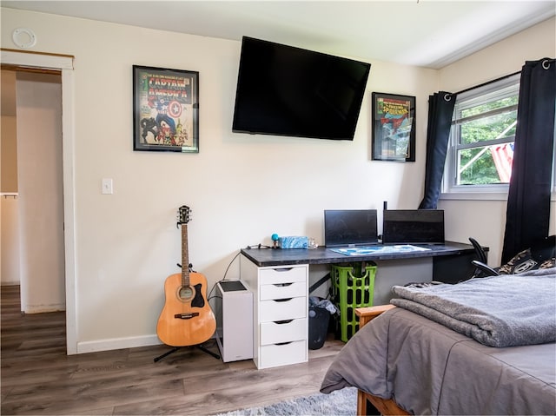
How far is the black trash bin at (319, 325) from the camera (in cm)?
256.2
